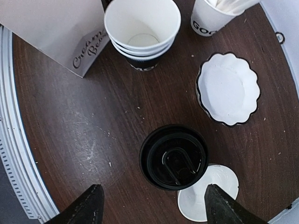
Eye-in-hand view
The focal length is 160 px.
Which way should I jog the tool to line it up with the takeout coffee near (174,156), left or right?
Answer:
right
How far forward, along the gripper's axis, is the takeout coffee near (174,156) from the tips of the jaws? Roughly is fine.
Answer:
~8 cm
